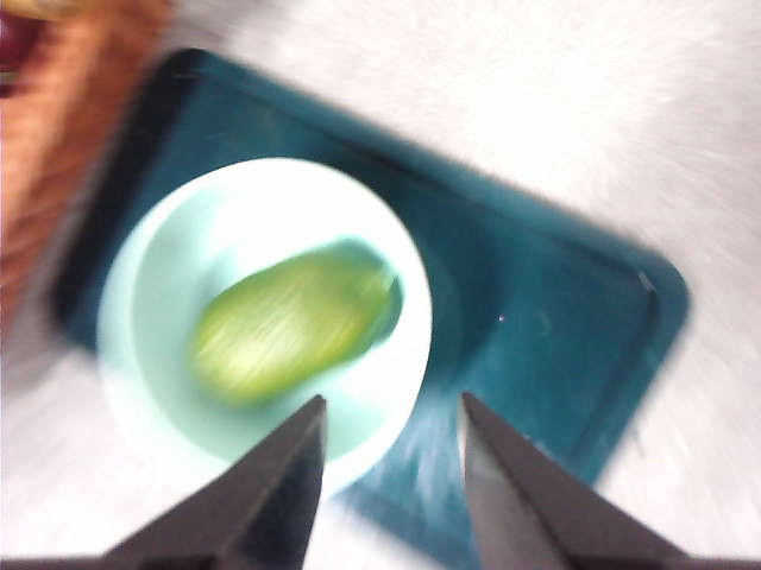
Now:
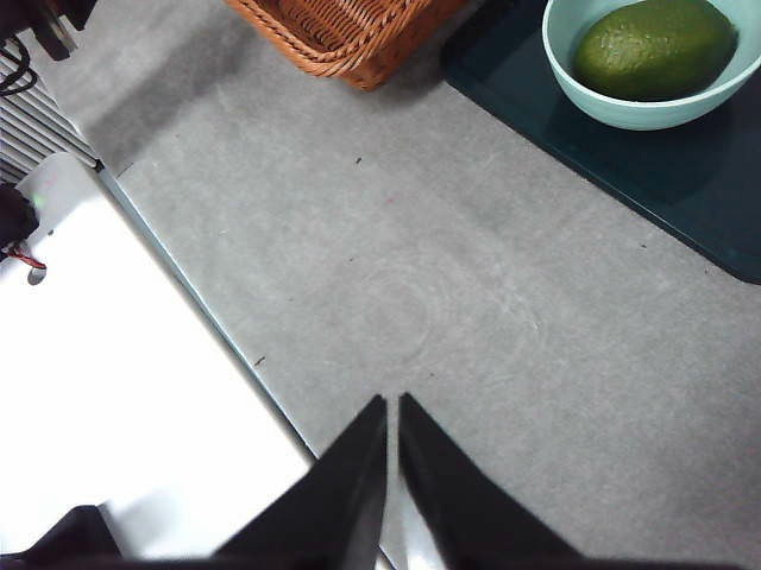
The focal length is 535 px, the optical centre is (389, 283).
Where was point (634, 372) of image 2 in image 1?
out of view
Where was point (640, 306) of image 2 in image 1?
out of view
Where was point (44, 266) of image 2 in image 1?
out of view
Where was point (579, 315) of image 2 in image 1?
out of view
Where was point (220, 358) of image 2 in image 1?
out of view
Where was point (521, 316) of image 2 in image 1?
out of view
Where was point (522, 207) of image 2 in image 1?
hidden
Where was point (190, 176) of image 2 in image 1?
out of view
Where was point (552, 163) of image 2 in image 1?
hidden
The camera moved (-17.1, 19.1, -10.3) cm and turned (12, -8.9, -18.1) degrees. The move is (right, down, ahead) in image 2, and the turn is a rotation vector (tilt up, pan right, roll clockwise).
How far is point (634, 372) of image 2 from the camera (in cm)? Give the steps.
Match in image 1: out of view, so can't triangulate
Depth by eye ~ 29.0 cm
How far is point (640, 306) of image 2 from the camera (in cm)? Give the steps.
Match in image 1: out of view, so can't triangulate
Depth by eye ~ 30.0 cm
